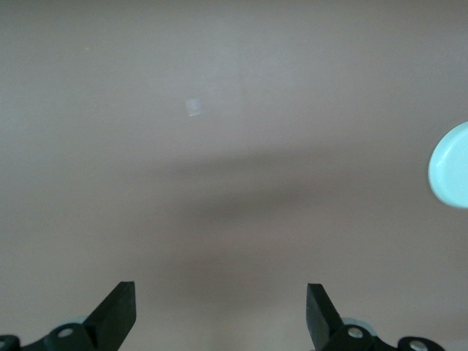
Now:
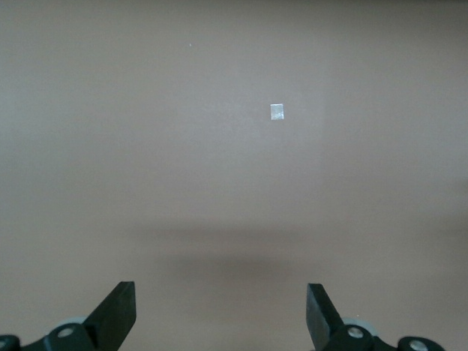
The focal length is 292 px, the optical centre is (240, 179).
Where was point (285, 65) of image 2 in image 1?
[191, 57]
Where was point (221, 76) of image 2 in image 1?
[127, 80]
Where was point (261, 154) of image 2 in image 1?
[185, 154]
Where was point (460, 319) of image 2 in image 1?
[398, 273]
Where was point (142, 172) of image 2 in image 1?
[73, 190]
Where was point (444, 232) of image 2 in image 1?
[377, 199]
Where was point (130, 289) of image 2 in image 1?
on the gripper
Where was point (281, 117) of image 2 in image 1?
[198, 113]
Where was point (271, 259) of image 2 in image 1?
[214, 249]
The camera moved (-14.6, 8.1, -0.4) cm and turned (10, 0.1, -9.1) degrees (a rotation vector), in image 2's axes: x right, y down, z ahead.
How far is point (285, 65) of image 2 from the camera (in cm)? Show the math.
Match in image 1: (191, 57)
Lens distortion: small
Corrected for the turn = (191, 57) rotated by (-10, -0.1, 9.1) degrees = (208, 107)
Disparity in x = 208 - 285 = -77 px
Pixels from centre = 208 - 240 = -32 px
Depth = (focal length * move right - pixels from centre * move ahead) / disparity = (292 * (-14.6) - (-32) * (-0.4)) / (-77) = (-4263.2 - 12.8) / (-77) = -4276 / (-77) = 55.5 cm
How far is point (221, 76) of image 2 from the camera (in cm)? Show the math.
Match in image 1: (127, 80)
Lens distortion: small
Corrected for the turn = (127, 80) rotated by (-10, -0.1, 9.1) degrees = (144, 118)
Disparity in x = 144 - 221 = -77 px
Pixels from centre = 144 - 240 = -96 px
Depth = (focal length * move right - pixels from centre * move ahead) / disparity = (292 * (-14.6) - (-96) * (-0.4)) / (-77) = (-4263.2 - 38.4) / (-77) = -4301.6 / (-77) = 55.9 cm
